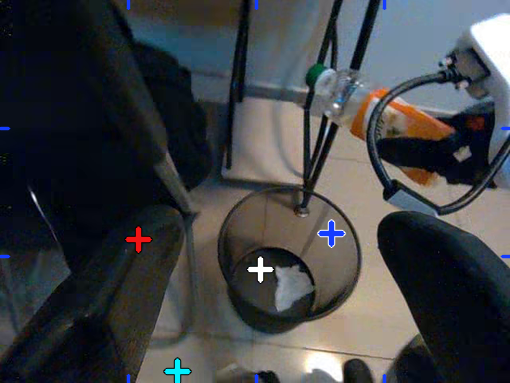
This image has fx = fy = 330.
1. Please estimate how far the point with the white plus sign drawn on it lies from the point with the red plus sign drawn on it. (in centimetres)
70.6
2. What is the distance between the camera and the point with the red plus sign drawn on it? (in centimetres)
7.3
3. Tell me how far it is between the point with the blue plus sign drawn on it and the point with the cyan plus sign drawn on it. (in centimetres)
42.1
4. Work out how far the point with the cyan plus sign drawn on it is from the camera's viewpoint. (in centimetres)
64.9
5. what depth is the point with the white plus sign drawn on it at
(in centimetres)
75.7
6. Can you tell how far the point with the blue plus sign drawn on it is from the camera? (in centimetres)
68.4
